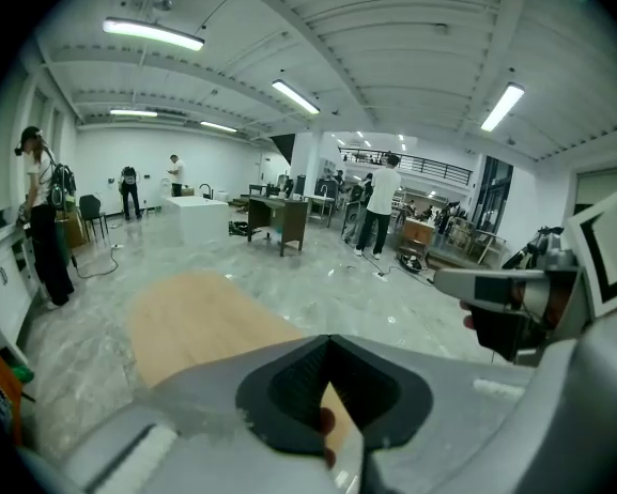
Estimate depth: pixel <308, 252>. 2.34 m.
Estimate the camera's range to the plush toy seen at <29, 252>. Not found.
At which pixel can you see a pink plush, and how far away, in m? Not in this picture.
